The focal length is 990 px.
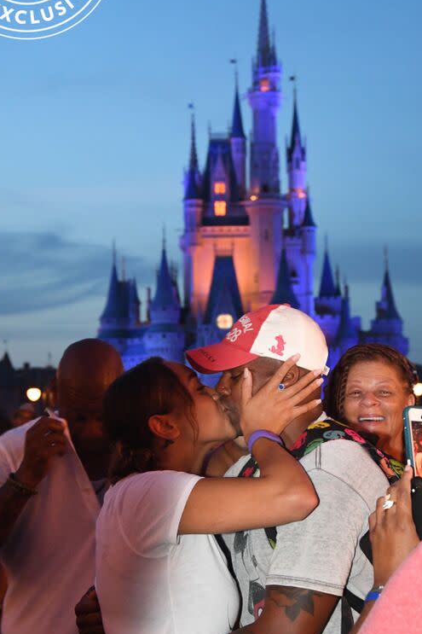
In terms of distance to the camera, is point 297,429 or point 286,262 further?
point 286,262

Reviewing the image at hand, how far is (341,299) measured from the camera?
3106 inches

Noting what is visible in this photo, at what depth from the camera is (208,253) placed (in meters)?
75.4

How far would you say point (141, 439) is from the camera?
267cm

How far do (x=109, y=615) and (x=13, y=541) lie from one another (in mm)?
1242

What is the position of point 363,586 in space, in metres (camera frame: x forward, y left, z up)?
(2.30, -0.35, -0.62)

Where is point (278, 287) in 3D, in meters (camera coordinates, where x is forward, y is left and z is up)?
(68.23, -4.64, 2.06)

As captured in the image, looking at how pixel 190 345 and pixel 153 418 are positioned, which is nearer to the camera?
pixel 153 418

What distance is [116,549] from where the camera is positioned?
98.1 inches

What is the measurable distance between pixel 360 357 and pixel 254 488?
82 centimetres

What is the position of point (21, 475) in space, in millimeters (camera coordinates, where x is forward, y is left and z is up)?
(3463, 657, -550)

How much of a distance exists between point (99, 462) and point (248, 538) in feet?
5.12

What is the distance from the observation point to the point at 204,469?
3118 mm

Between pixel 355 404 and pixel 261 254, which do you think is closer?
pixel 355 404

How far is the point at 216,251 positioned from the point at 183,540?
72.9 metres

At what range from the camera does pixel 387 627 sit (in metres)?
1.56

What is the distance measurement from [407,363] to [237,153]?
251 ft

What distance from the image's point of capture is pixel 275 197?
2937 inches

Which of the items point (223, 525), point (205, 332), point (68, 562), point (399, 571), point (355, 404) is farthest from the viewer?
point (205, 332)

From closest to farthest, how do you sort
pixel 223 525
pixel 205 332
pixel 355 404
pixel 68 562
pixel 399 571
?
1. pixel 399 571
2. pixel 223 525
3. pixel 355 404
4. pixel 68 562
5. pixel 205 332

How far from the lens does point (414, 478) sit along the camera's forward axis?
1972 millimetres

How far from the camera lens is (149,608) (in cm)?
245

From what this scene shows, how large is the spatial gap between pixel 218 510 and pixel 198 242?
2895 inches
